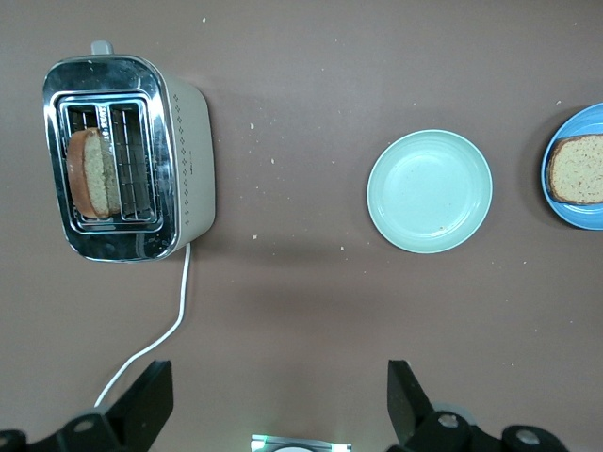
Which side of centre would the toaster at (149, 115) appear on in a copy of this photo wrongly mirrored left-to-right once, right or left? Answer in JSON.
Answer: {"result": "right"}
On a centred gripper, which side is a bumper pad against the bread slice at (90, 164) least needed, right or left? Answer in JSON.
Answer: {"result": "right"}
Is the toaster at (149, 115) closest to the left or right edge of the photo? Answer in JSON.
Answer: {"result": "left"}
